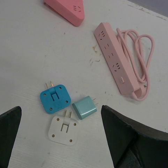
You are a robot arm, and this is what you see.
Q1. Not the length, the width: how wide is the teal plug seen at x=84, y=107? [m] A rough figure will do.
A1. 0.05 m.

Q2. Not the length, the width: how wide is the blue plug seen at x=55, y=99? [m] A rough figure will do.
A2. 0.06 m.

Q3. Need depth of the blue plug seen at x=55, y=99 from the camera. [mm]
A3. 312 mm.

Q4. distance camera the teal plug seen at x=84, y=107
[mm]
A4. 308 mm.

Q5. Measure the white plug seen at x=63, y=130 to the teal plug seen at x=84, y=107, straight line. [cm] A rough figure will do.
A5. 7 cm.

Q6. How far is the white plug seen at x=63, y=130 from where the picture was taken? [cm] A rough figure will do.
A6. 30 cm.

